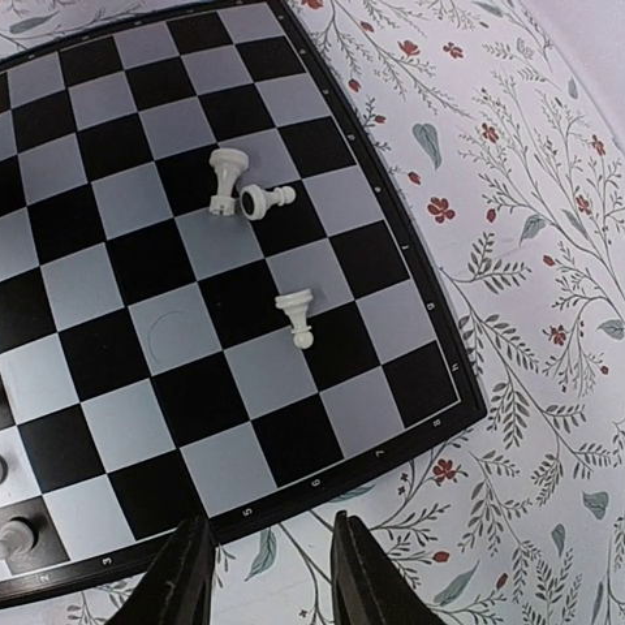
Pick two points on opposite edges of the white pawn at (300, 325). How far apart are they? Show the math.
True size ≈ 2.4 cm
Endpoints: (292, 292), (306, 348)
Apparent size = √((306 − 292)² + (348 − 292)²) = 58 px
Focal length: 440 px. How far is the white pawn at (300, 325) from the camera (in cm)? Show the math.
Depth = focal length × true size / apparent size = 440 × 2.4 / 58 = 18.2 cm
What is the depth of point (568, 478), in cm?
21.3
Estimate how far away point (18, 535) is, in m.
0.150
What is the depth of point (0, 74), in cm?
19.7
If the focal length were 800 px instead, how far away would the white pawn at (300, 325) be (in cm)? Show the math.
Depth = focal length × true size / apparent size = 800 × 2.4 / 58 = 33.1 cm
